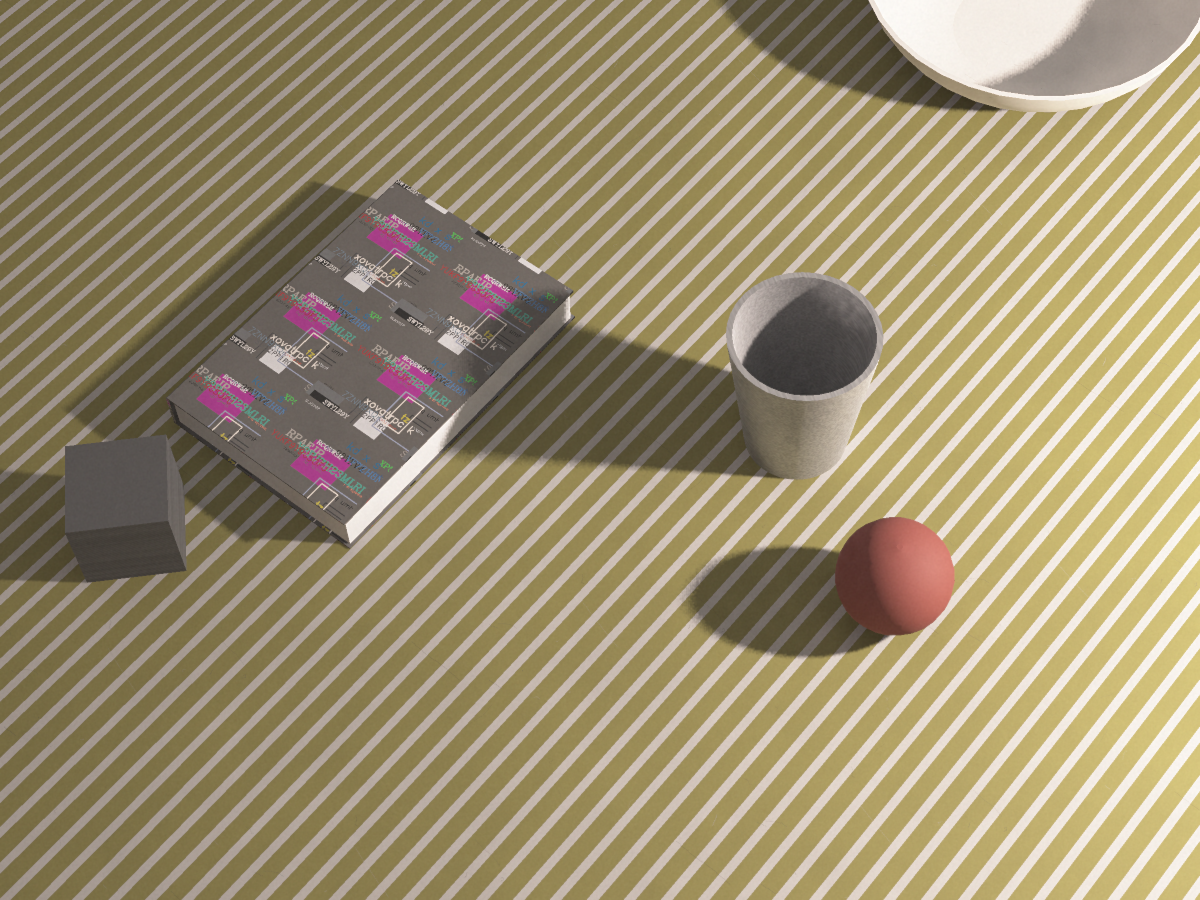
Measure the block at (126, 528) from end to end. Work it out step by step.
Actual span ≈ 6.8 cm
Edges: (116, 440), (132, 576)
Span in pixels = √((132 − 116)² + (576 − 440)²) = 137 px
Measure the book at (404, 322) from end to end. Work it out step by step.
Actual span ≈ 18.0 cm
Edges: (253, 478), (487, 237)
Span in pixels = √((487 − 253)² + (478 − 237)²) = 336 px
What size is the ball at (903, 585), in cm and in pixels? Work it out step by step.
Actual span ≈ 5.6 cm
Edges: (852, 534), (936, 618)
Span in pixels = √((936 − 852)² + (618 − 534)²) = 119 px
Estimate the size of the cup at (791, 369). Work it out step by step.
Actual span ≈ 10.3 cm
Edges: (756, 463), (827, 276)
Span in pixels = √((827 − 756)² + (463 − 276)²) = 200 px
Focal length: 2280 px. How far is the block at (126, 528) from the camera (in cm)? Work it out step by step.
Depth = focal length × actual span ÷ span in pixels = 2280 × 6.8 ÷ 137 = 113.2 cm
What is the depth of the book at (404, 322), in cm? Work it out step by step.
Depth = focal length × actual span ÷ span in pixels = 2280 × 18.0 ÷ 336 = 122.1 cm
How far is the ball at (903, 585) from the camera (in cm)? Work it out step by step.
Depth = focal length × actual span ÷ span in pixels = 2280 × 5.6 ÷ 119 = 107.3 cm
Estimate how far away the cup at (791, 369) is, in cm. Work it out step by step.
Depth = focal length × actual span ÷ span in pixels = 2280 × 10.3 ÷ 200 = 117.4 cm
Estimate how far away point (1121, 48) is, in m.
1.289
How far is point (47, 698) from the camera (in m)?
1.097
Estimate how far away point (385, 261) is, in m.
1.202
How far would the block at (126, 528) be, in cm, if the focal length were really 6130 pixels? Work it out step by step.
Depth = focal length × actual span ÷ span in pixels = 6130 × 6.8 ÷ 137 = 304.3 cm
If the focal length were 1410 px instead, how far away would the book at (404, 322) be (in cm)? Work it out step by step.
Depth = focal length × actual span ÷ span in pixels = 1410 × 18.0 ÷ 336 = 75.5 cm
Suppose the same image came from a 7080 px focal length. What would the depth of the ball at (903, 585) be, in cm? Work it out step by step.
Depth = focal length × actual span ÷ span in pixels = 7080 × 5.6 ÷ 119 = 333.2 cm
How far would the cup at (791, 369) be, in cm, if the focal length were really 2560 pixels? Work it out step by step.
Depth = focal length × actual span ÷ span in pixels = 2560 × 10.3 ÷ 200 = 131.8 cm
